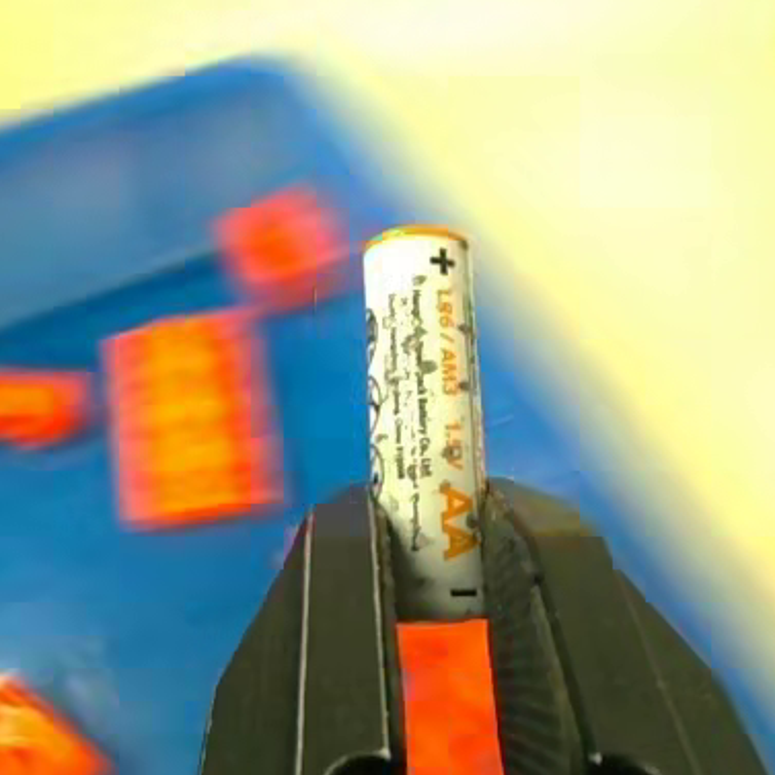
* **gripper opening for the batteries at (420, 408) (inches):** 0.5
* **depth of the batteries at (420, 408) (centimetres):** 9.4
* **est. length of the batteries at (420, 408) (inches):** 1.8
